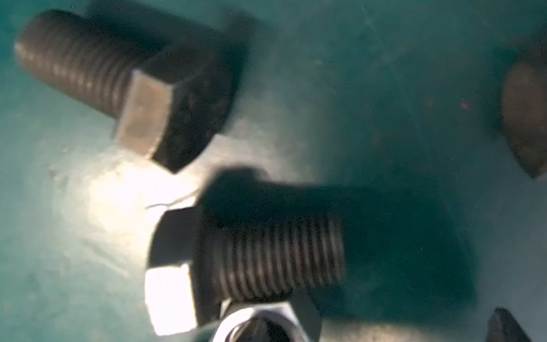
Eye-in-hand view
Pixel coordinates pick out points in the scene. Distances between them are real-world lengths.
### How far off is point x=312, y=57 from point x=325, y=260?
roughly 4.4 cm

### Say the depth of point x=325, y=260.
roughly 9.0 cm

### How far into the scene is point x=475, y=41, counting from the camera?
roughly 8.3 cm

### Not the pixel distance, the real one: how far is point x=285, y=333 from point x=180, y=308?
roughly 2.6 cm

